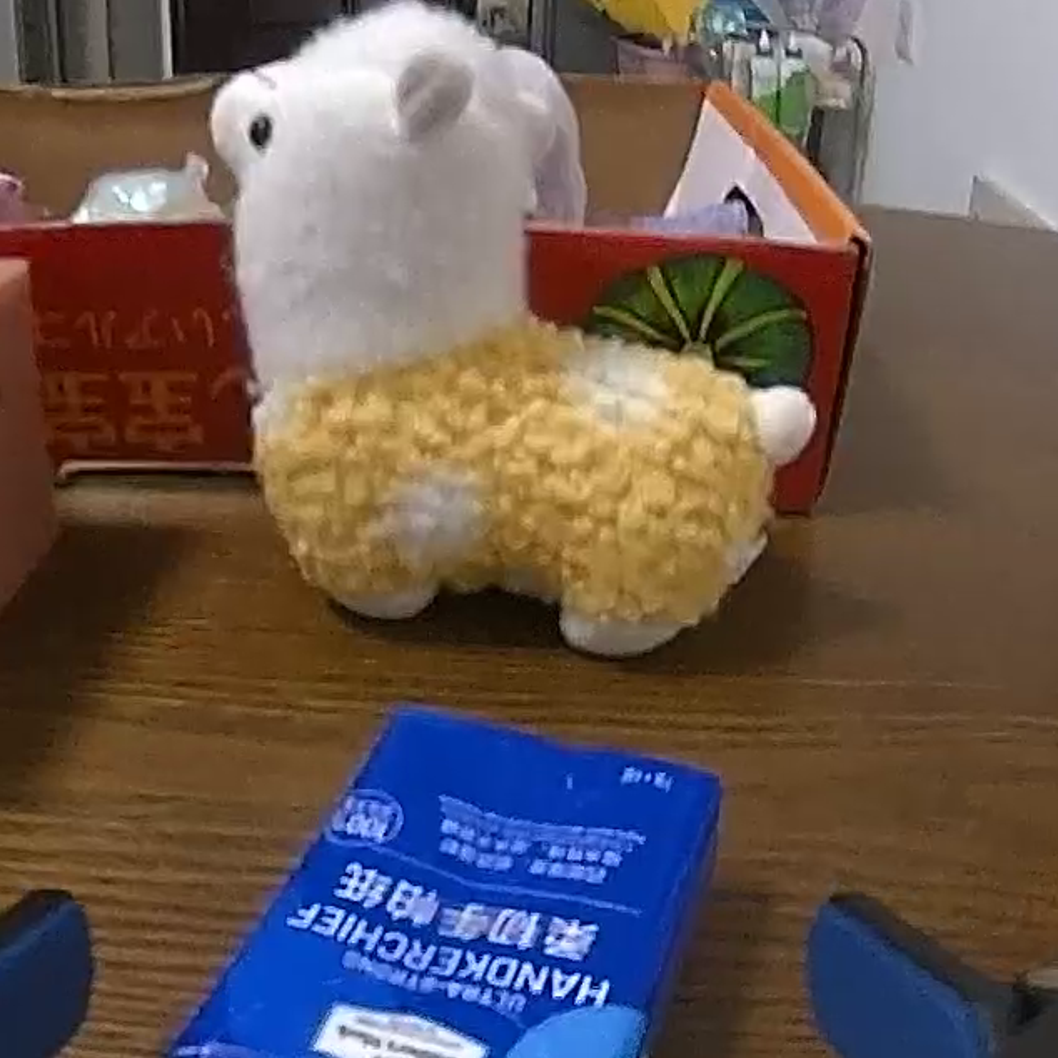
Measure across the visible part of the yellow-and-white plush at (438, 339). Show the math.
Real size ~ 14.0 cm
Edges: (233, 81), (673, 635)
Apparent size = sqrt((673 - 233)**2 + (635 - 81)**2) = 707 px
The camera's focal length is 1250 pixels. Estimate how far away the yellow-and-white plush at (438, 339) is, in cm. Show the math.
Depth = focal length * real size / apparent size = 1250 * 14.0 / 707 = 24.8 cm
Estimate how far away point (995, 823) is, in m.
0.213
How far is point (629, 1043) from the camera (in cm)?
14.3
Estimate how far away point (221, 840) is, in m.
0.208
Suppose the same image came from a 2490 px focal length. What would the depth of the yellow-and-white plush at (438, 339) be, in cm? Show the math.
Depth = focal length * real size / apparent size = 2490 * 14.0 / 707 = 49.3 cm
